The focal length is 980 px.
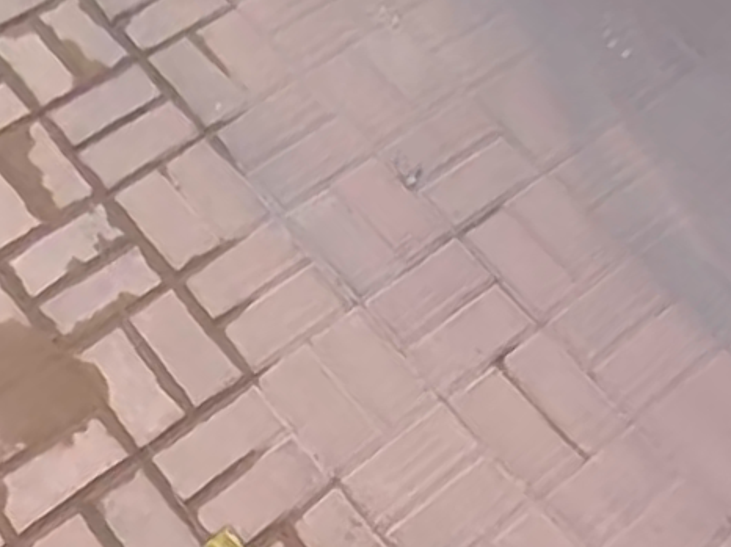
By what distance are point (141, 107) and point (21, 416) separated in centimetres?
58.8

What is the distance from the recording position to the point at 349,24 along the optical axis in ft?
5.901

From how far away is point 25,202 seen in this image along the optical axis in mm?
1615

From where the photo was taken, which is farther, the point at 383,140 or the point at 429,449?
the point at 383,140

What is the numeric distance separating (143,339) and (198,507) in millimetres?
281

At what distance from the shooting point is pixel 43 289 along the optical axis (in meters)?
1.553

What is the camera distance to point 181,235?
1596mm

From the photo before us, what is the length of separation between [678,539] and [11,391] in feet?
3.340

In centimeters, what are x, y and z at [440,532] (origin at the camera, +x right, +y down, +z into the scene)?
(10.9, 37.7, 140.6)

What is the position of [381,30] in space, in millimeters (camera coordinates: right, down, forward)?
(30, -444, 1813)

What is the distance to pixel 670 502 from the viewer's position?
1.438 metres

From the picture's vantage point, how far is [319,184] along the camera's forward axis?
1.633 m

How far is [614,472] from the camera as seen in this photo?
145.8cm

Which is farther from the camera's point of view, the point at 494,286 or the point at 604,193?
the point at 604,193

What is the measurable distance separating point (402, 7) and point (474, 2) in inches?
5.76

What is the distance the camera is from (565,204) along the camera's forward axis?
5.655 feet

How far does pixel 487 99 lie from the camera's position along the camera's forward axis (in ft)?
5.819

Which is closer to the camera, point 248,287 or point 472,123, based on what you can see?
point 248,287

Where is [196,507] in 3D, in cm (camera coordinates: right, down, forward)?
(-24.5, 33.9, 140.0)

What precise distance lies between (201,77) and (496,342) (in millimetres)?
711

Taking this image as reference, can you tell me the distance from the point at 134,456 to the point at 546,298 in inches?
28.99
